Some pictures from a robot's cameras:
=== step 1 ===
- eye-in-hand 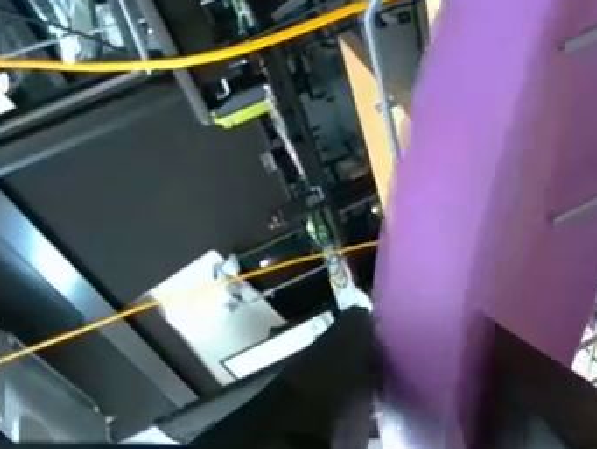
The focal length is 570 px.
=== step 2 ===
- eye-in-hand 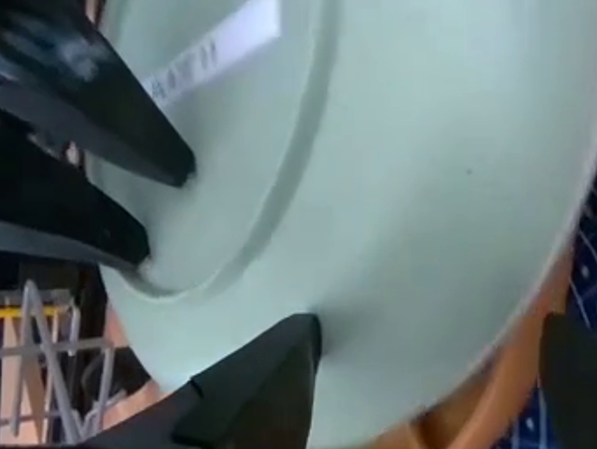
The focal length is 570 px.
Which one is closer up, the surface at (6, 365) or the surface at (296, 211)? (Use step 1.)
the surface at (296, 211)
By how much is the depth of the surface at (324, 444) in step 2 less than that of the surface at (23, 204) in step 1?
3.23 meters
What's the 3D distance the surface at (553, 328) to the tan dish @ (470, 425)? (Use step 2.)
~0.04 meters
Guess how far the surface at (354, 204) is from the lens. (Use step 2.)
~0.11 meters
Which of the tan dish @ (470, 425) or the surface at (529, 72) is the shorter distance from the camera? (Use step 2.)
the surface at (529, 72)
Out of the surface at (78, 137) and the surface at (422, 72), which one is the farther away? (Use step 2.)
the surface at (78, 137)
